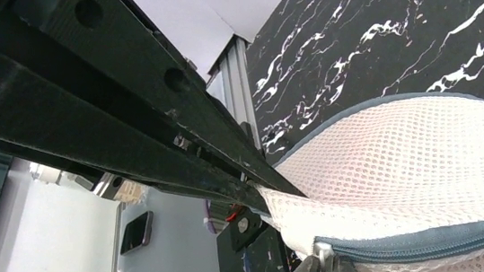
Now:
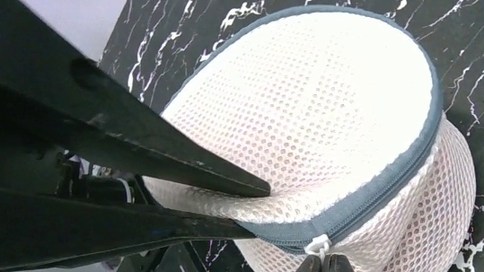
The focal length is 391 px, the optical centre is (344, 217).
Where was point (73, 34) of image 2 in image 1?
[235, 16]
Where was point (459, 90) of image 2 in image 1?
out of view
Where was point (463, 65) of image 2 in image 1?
out of view
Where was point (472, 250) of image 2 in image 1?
out of view
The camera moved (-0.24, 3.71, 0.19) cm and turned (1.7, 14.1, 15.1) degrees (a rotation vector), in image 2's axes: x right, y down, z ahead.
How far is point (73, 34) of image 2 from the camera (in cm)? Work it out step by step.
Same point in image 1: (235, 16)
Lens distortion: small
With the camera's turn undone = (235, 16) rotated by (-1.7, -14.1, -15.1) degrees = (69, 59)
Parallax in y = 59 - 34 = 25 px
Pixels from centre = 59 - 217 = -158 px
Depth = (focal length * move down - pixels from centre * move ahead) / parallax = (391 * 3.71 - (-158) * 0.19) / 25 = (1450.61 - (-30.02)) / 25 = 1480.63 / 25 = 59.2 cm
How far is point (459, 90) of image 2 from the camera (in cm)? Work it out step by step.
Same point in image 1: out of view, so can't triangulate
Depth by eye ~ 26.6 cm
